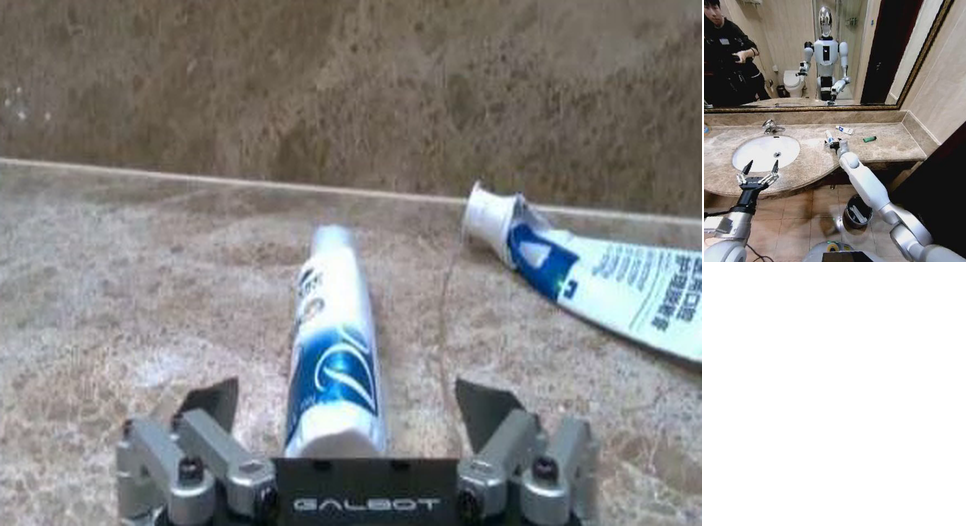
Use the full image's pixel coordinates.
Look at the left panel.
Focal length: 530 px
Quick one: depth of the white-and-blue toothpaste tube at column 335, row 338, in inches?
That's 8.5 in.
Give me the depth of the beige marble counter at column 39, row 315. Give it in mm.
Depth: 300 mm.
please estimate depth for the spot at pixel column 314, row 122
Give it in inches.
About 15.8 in from the camera.
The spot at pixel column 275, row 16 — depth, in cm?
Roughly 38.2 cm.
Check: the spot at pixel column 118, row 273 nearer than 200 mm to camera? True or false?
false
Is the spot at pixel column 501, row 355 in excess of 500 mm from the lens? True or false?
false
